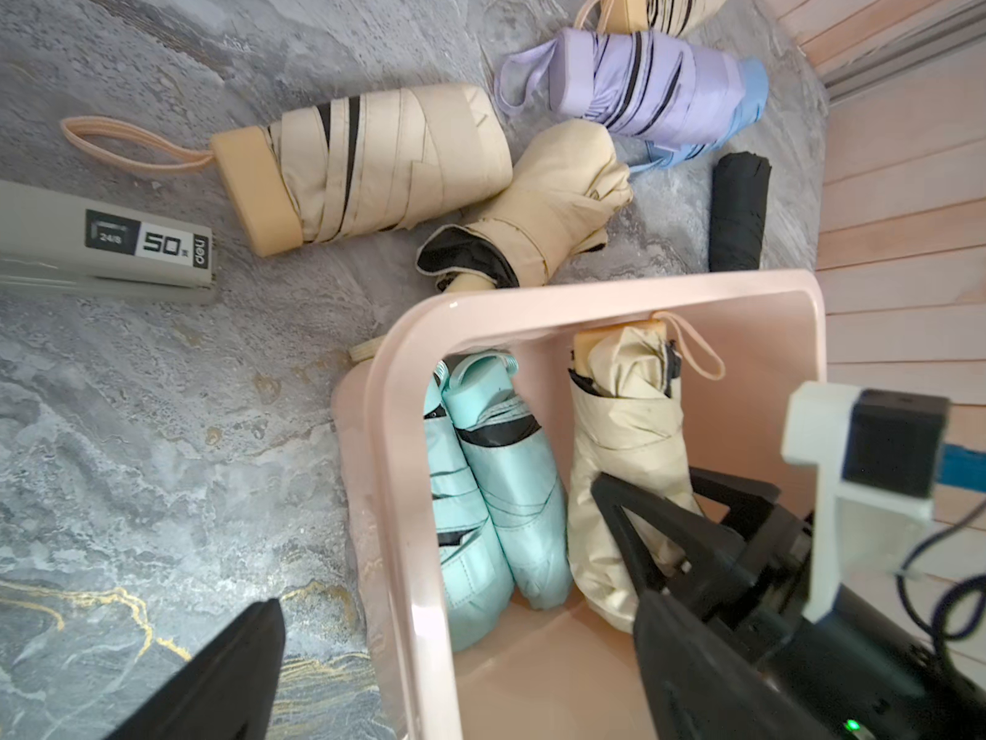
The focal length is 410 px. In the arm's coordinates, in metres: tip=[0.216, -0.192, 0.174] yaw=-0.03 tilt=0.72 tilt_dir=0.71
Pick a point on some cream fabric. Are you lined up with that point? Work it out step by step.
Cream fabric: pixel (628, 443)
Spot straight below the gripper: (303, 474)
Offset right in the picture ≈ 0.152 m
Offset up in the picture ≈ 0.016 m
Picture right, in the arm's axes = (cos(yaw), sin(yaw)) = (cos(-0.03), sin(-0.03)) = (1.000, -0.030)
Picture up, in the arm's axes = (-sin(yaw), cos(yaw)) = (0.030, 1.000)
Move = offset right × picture right + offset up × picture up = 0.152 × (1.000, -0.030) + 0.016 × (0.030, 1.000) = (0.152, 0.011) m
Goal = tip + move = (0.216, -0.192) + (0.152, 0.011) = (0.368, -0.181) m
Length of the move = √(0.152² + 0.011²) = 0.152 m
Lined up (within 0.02 m)? 0.152 ≥ 0.02, so no
